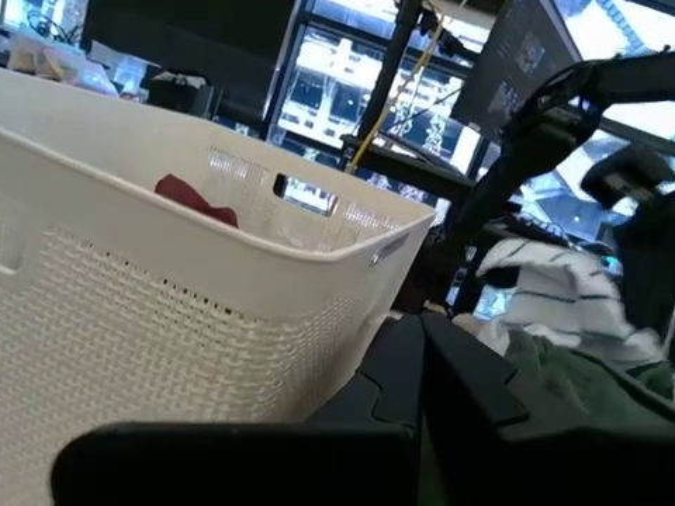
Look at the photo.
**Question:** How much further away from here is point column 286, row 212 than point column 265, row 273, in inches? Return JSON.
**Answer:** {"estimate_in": 14.5}

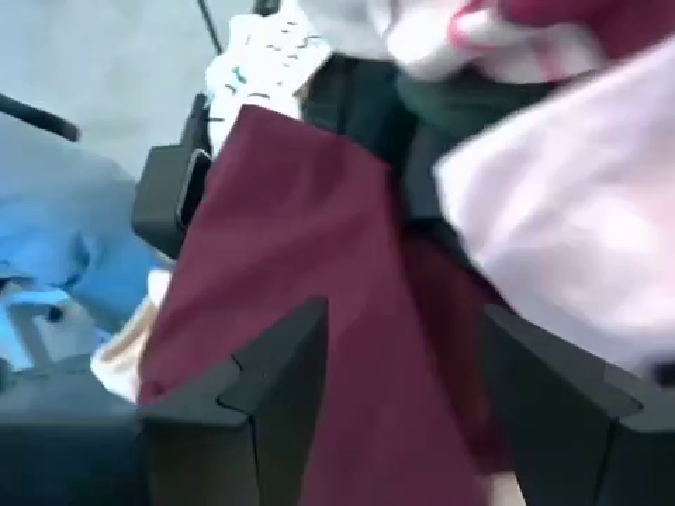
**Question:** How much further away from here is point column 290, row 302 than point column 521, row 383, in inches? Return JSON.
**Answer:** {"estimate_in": 3.7}

